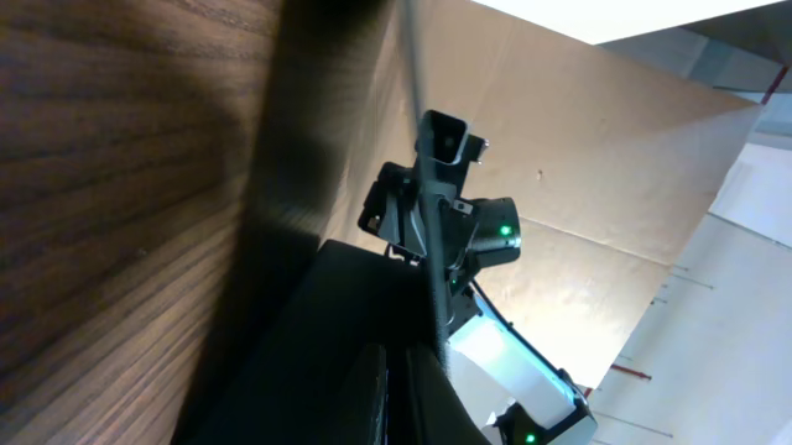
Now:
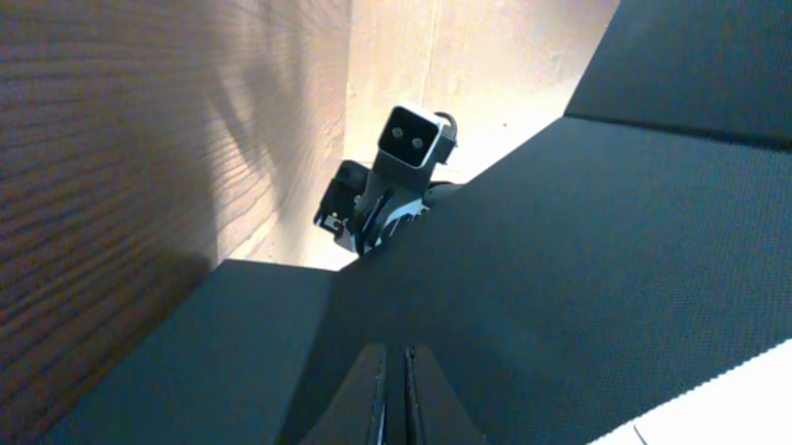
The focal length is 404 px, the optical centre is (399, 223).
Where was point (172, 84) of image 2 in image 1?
[355, 84]
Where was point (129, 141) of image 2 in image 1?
[328, 130]
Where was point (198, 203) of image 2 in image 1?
[327, 194]
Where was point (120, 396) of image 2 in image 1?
[285, 367]
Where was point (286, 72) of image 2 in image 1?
[388, 83]
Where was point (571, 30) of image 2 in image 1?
[623, 97]
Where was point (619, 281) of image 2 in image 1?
out of view
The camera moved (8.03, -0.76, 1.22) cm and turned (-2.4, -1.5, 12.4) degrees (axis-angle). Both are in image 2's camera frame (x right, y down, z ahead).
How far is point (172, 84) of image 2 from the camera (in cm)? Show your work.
Same point in image 1: (355, 84)
Lens distortion: small
With the camera's turn undone = (355, 84) rotated by (2.4, 1.5, -12.4) degrees = (334, 77)
Parallax in x = 334 − 172 = 162 px
Pixels from centre = 334 − 399 = -65 px
Depth = (focal length × move right − pixels from centre × move ahead) ÷ parallax = (404 × 8.03 − (-65) × 1.22) ÷ 162 = (3244.12 − (-79.3)) ÷ 162 = 3323.42 ÷ 162 = 20.5 cm
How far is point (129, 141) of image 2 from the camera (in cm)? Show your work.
Same point in image 1: (328, 130)
Lens distortion: small
With the camera's turn undone = (328, 130) rotated by (2.4, 1.5, -12.4) degrees = (318, 129)
Parallax in x = 318 − 129 = 189 px
Pixels from centre = 318 − 399 = -81 px
Depth = (focal length × move right − pixels from centre × move ahead) ÷ parallax = (404 × 8.03 − (-81) × 1.22) ÷ 189 = (3244.12 − (-98.82)) ÷ 189 = 3342.94 ÷ 189 = 17.7 cm
